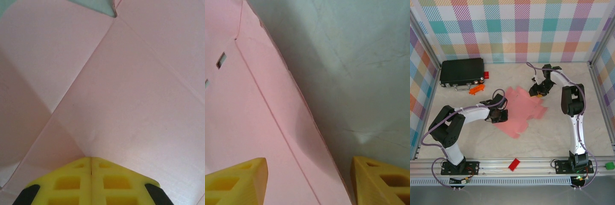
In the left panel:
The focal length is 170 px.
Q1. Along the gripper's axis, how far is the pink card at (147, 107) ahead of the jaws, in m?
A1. 0.020 m

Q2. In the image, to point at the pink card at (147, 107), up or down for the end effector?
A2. Up

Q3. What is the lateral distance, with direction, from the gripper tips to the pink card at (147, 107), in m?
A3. 0.034 m right

